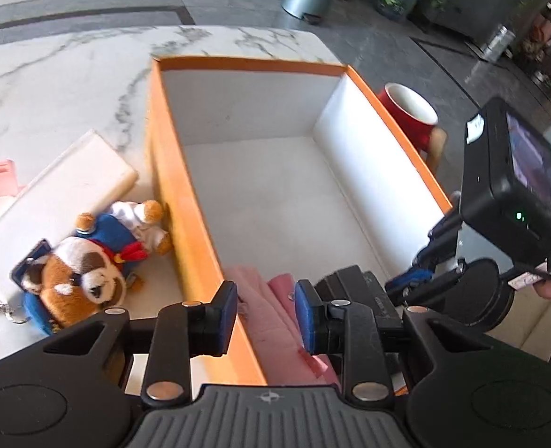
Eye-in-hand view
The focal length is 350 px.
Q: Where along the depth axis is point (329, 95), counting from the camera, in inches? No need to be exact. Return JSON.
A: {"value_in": 15}
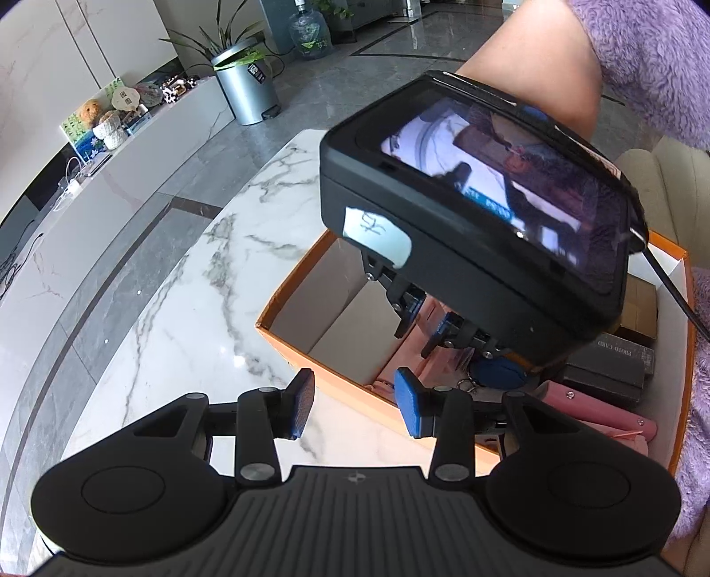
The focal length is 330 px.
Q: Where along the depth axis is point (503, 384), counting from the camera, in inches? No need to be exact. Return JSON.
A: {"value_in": 9}
